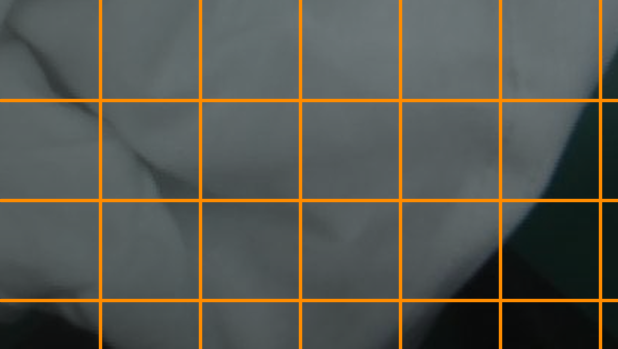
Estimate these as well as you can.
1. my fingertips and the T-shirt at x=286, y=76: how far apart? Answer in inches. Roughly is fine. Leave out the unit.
2
